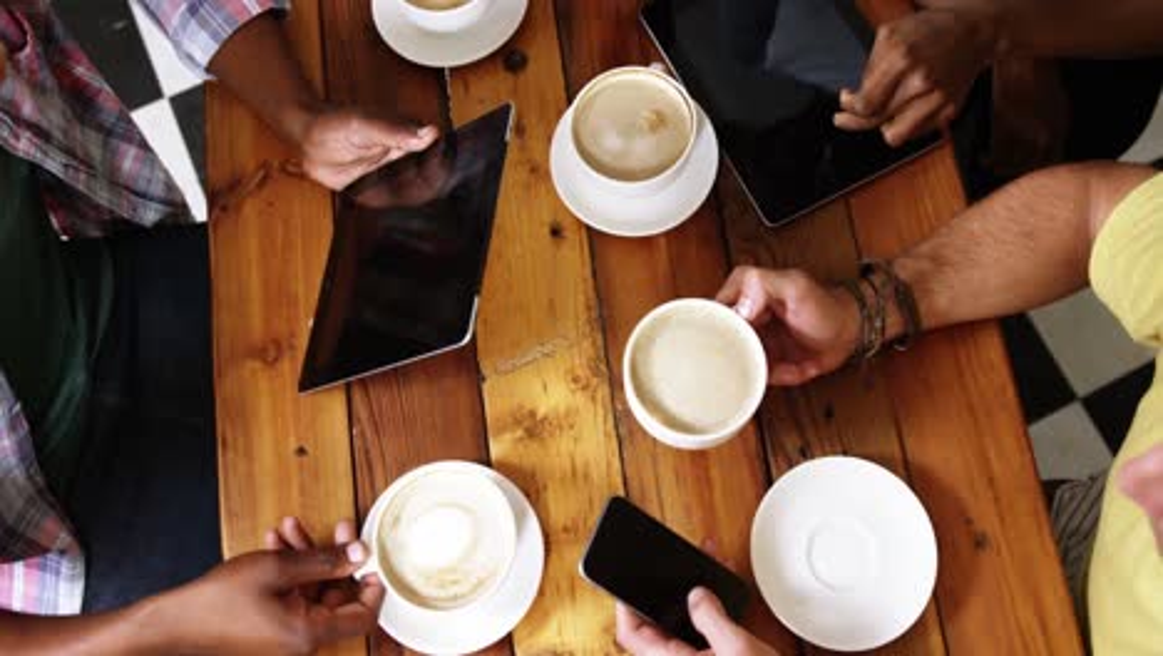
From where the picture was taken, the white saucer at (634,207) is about 4 ft away.
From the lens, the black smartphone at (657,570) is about 4 ft away.
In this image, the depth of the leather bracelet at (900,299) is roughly 4 ft.
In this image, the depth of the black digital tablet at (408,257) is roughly 4 ft.
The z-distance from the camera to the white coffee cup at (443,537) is 4 ft.
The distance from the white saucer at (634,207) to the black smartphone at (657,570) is 1 ft.
